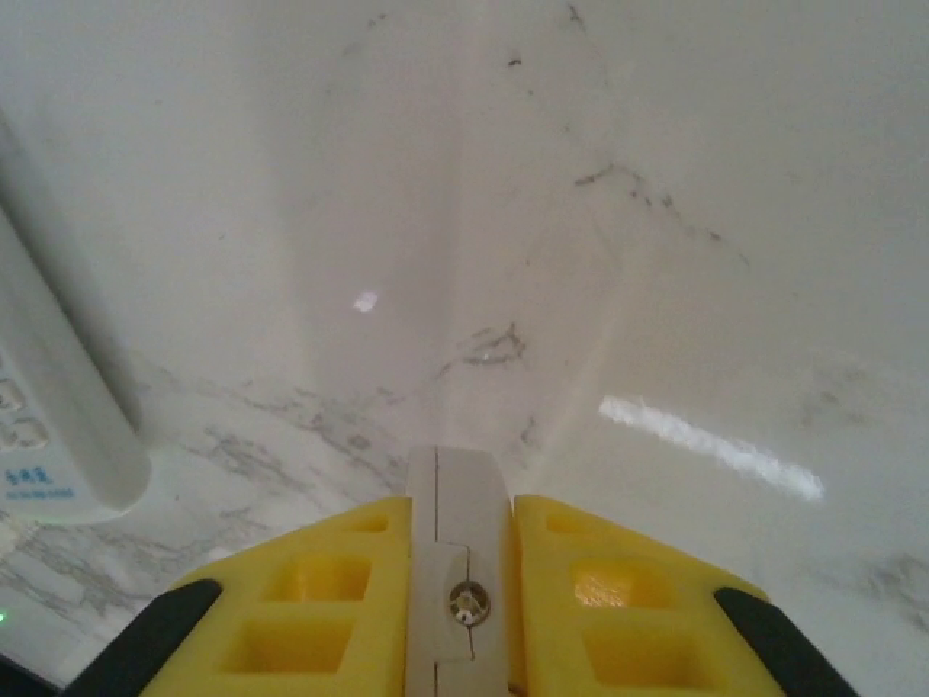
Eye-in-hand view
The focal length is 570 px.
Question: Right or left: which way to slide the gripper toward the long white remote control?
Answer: Left.

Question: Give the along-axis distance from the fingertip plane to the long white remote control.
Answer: About 3.5 centimeters.

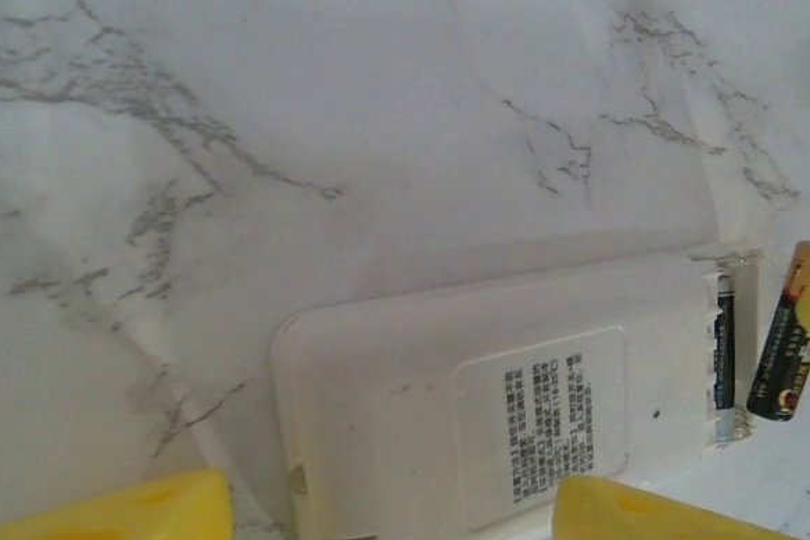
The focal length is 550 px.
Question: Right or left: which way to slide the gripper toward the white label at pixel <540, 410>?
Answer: Right.

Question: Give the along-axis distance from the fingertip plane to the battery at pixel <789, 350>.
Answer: About 4.1 centimeters.

